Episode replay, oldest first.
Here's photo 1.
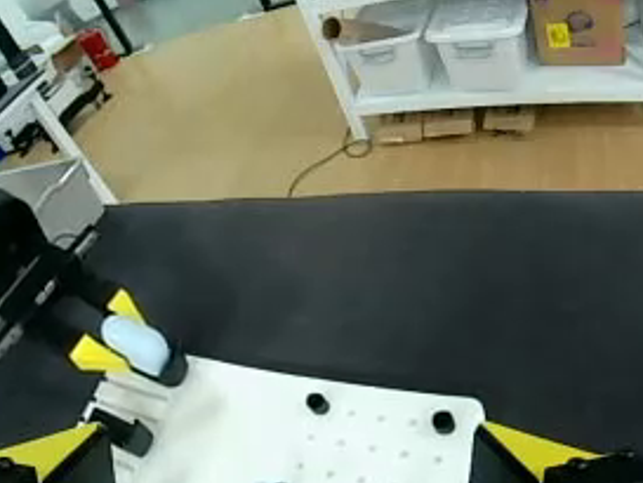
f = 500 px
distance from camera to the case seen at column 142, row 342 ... 13 inches
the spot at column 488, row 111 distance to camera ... 64 inches
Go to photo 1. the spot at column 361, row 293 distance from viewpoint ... 14 inches
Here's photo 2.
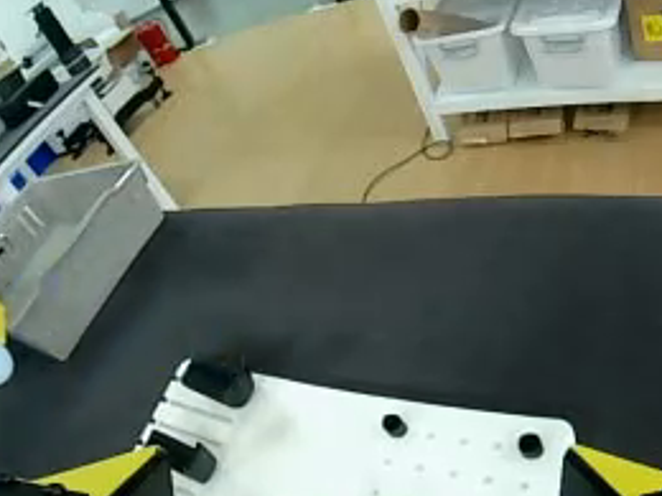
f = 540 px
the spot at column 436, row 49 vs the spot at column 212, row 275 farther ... The spot at column 436, row 49
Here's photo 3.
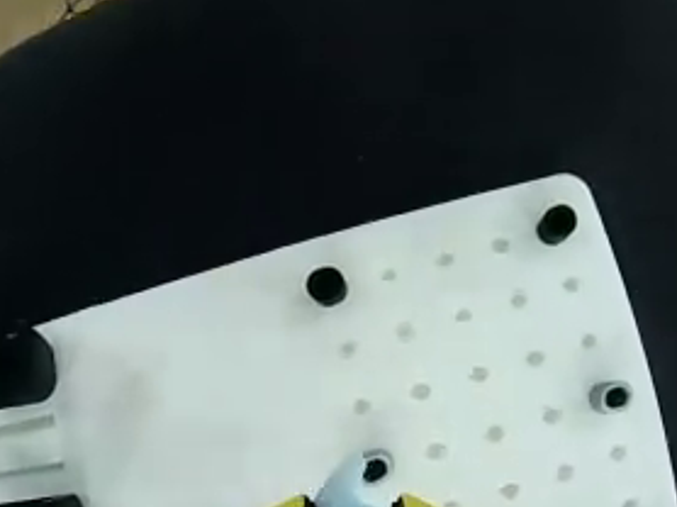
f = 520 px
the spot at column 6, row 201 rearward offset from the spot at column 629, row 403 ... 3 inches
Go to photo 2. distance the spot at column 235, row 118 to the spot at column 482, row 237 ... 102 inches
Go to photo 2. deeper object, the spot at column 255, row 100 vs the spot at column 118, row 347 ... The spot at column 255, row 100
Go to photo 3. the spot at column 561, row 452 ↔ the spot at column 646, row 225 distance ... 4 inches
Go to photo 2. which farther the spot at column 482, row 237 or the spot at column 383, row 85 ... The spot at column 383, row 85
